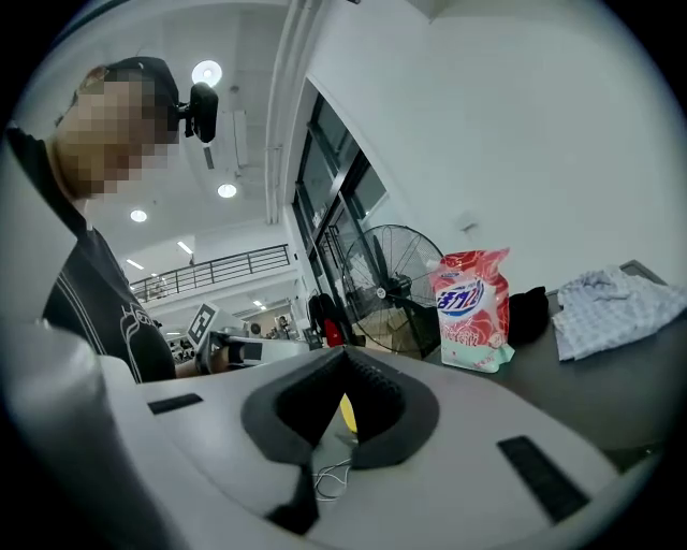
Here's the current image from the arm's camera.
What's the range from the camera to point (x=279, y=303)? It's roughly 550 centimeters from the lens.
Can the camera see the pouch right now? Write 1 for yes and 0 for no. 1
Does point (x=320, y=337) lie farther from the camera than point (x=400, y=182)? Write 1 for yes and 0 for no. 1
